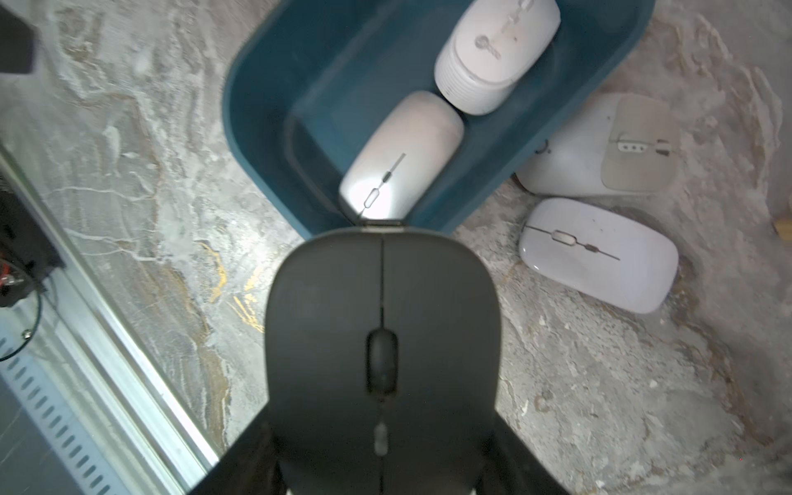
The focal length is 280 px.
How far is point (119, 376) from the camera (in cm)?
25.9
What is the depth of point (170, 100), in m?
0.246
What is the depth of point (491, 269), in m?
0.227
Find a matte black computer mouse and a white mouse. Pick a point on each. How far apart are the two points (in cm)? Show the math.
Matte black computer mouse: pixel (383, 318), depth ≈ 6.3 cm
White mouse: pixel (592, 250), depth ≈ 19.7 cm
Offset across the image ≈ 15.0 cm
Depth offset = 19.7 − 6.3 = 13.4 cm
Distance = √(offset across the image² + depth offset²) = √(15.0² + 13.4²) = 20.1 cm
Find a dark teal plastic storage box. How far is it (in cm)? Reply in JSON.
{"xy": [334, 59], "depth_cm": 22.5}
